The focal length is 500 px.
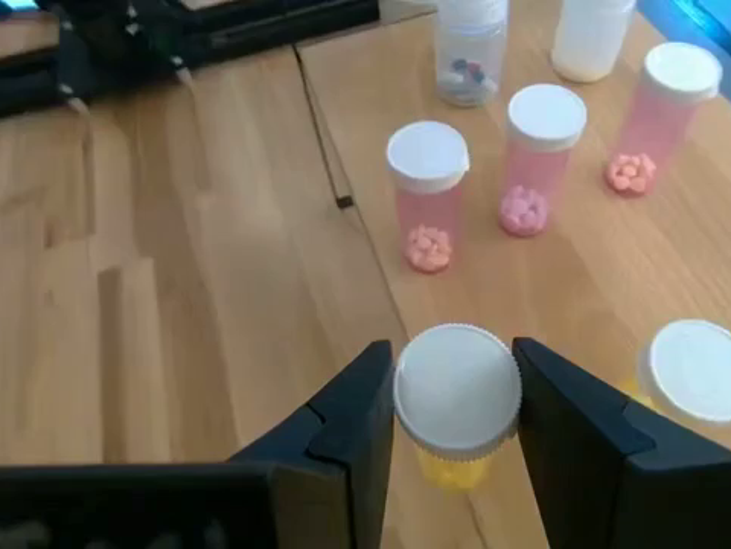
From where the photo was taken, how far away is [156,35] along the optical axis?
19.86 inches

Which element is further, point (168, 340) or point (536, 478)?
point (168, 340)

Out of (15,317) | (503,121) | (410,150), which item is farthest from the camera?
(15,317)

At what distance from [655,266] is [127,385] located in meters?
0.34

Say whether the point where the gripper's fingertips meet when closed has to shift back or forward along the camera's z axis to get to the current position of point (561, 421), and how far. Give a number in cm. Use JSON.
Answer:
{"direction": "back", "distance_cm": 3.4}

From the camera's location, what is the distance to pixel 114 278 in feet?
1.35

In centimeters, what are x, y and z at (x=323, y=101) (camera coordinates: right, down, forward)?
(-2.2, -9.3, 26.8)

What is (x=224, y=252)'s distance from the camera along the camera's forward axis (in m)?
0.41

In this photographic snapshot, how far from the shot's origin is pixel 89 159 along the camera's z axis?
18.94 inches

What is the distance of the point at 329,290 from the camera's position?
381 millimetres

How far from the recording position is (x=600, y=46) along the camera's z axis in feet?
0.77

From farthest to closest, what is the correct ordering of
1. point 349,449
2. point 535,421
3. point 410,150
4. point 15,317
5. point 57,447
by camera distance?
1. point 15,317
2. point 57,447
3. point 410,150
4. point 535,421
5. point 349,449

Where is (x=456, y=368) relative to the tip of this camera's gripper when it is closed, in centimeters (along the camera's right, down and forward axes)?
(-0.2, 0.0, -1.2)

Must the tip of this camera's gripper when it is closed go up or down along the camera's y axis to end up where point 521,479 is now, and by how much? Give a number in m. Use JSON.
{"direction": "down", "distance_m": 0.051}

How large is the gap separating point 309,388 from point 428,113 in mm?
198

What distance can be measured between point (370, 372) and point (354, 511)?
27mm

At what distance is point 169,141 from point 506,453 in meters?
0.43

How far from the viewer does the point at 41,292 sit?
41.2 cm

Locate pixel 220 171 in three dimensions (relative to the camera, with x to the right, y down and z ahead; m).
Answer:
(-0.129, -0.092, 0.455)

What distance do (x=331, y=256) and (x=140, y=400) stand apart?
0.17 m

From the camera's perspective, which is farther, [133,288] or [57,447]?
[133,288]

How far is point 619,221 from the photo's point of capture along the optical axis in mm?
208

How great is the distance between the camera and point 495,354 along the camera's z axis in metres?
0.10

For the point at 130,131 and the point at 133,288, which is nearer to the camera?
the point at 133,288

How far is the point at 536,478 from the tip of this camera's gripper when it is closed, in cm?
3.0

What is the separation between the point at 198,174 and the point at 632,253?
374mm

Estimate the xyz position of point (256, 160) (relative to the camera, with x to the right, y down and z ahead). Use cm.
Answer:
(-9.7, -10.3, 45.7)
